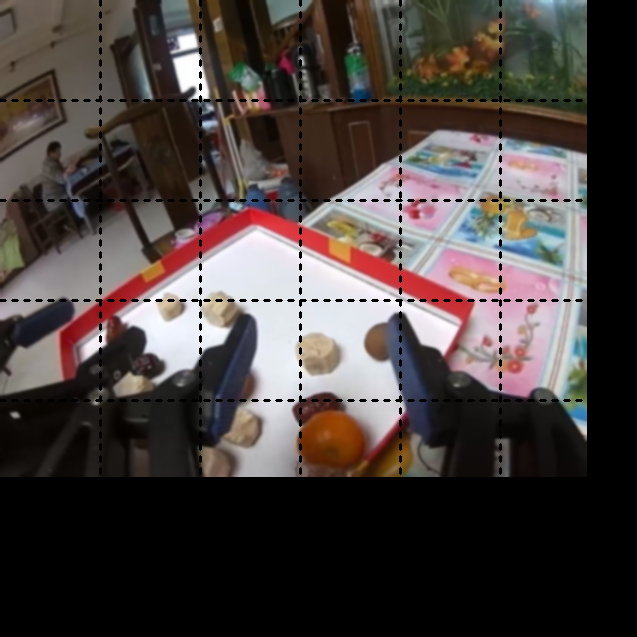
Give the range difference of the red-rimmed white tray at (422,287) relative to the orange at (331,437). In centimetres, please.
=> Around 8cm.
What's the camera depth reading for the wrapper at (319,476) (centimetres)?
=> Around 11cm.
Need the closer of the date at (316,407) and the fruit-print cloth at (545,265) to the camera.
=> The date.
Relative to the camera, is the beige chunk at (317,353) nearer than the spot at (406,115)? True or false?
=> True.
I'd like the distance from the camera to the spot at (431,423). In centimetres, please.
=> Around 6cm.
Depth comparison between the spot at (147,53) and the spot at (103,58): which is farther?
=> The spot at (103,58).
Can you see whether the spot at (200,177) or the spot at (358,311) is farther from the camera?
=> The spot at (200,177).
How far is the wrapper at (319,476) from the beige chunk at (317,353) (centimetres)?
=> Around 8cm.
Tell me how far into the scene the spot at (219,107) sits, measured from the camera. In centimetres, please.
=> Around 204cm.
